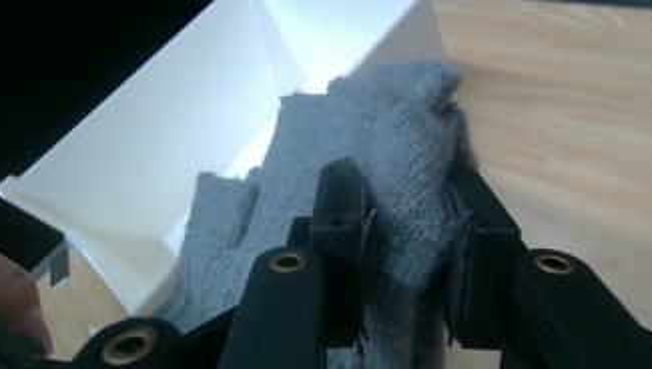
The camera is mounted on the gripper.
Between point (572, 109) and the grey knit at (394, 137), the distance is 32.0 centimeters.
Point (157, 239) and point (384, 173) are 39.4 centimeters apart.
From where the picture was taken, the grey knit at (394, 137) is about 9.6 centimeters away.
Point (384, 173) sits 9.3 centimeters from the camera.
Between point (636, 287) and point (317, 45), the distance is 33.2 centimeters.
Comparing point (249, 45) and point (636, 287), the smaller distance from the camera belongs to point (636, 287).
